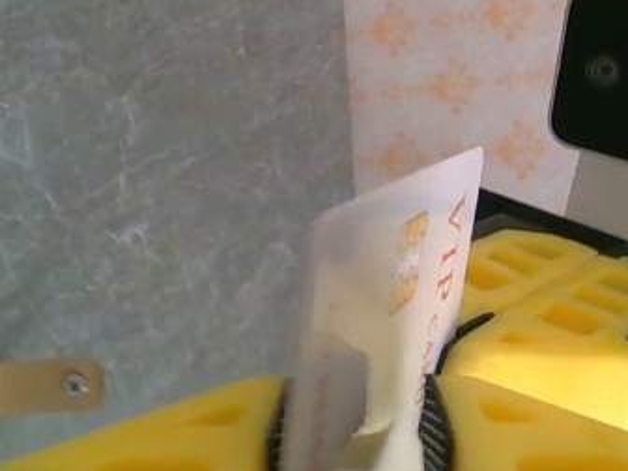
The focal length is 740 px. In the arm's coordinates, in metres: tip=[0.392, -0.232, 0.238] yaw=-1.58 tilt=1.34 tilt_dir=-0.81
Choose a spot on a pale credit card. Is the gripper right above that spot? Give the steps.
Pale credit card: pixel (385, 285)
Spot straight below the gripper: left of the image
Offset right in the image: about -0.011 m, after correcting for the viewing angle (in raw pixels, the point is right of the landing spot)
Offset up in the image: about 0.015 m
Image right, in the arm's axes = (cos(yaw), sin(yaw)) = (cos(-1.58), sin(-1.58)) = (-0.009, -1.000)
Image up, in the arm's axes = (-sin(yaw), cos(yaw)) = (1.000, -0.009)
Move = offset right * image right + offset up * image up = -0.011 * (-0.009, -1.000) + 0.015 * (1.000, -0.009) = (0.015, 0.011) m
New position = tip + move = (0.392, -0.232) + (0.015, 0.011) = (0.407, -0.221) m
Length of the move = sqrt(0.015^2 + 0.011^2) = 0.019 m
Lined up (within 0.02 m)? 0.019 < 0.02, so yes
